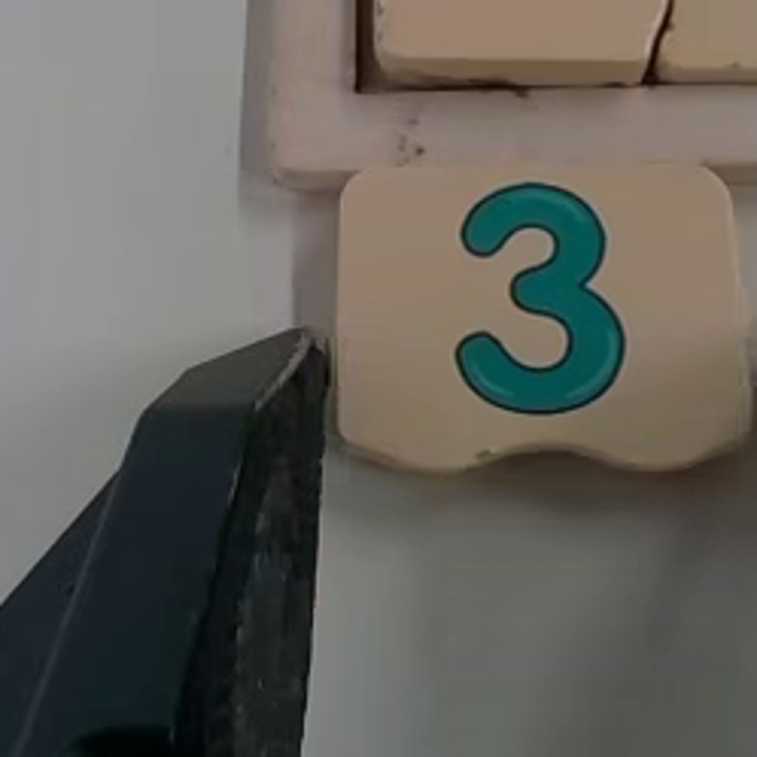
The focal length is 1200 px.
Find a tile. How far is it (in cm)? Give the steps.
Pixel: (530, 308)
Edge pixels: (338, 317), (749, 317)
Size in pixels = 749 - 338 = 411 px
True size ≈ 3.6 cm
Depth = focal length * true size / size in pixels = 1200 * 3.6 / 411 = 10.5 cm
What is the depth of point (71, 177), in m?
0.112
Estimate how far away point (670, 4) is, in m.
0.113
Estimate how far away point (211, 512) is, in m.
0.067
